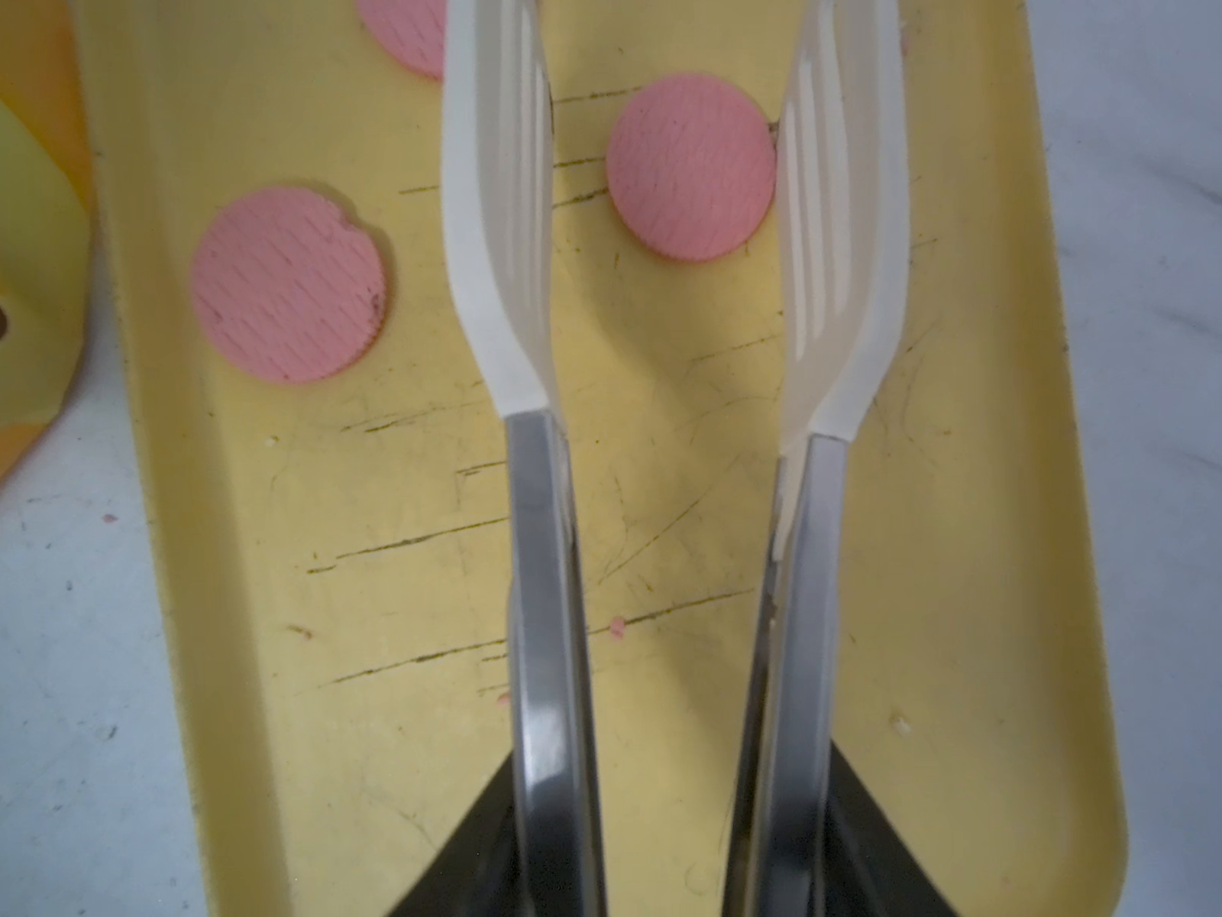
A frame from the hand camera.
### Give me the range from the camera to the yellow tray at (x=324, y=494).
Roughly 12.2 centimetres

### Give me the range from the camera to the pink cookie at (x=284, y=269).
Roughly 11.8 centimetres

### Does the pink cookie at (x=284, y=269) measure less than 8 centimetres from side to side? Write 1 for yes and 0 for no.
1

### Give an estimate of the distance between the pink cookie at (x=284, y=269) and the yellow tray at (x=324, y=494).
Roughly 4.9 centimetres

